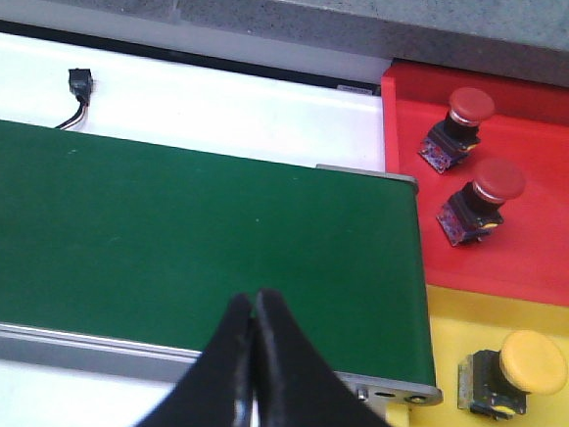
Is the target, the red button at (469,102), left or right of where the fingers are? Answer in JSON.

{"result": "right"}

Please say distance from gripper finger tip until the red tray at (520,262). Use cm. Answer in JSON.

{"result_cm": 36.8}

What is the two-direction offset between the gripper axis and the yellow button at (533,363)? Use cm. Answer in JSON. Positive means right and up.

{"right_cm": 15.8, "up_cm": -11.7}

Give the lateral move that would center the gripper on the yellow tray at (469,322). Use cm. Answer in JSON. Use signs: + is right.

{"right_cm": 16.2}

